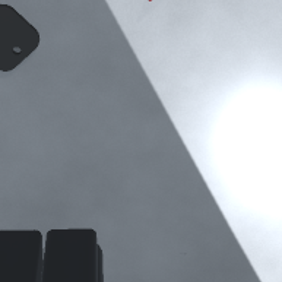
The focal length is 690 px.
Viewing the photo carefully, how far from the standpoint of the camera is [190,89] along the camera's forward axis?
33.8cm

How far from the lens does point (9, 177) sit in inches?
14.17

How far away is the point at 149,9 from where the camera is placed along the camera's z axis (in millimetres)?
315

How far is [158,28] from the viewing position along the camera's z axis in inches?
12.60

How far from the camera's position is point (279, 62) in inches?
13.08
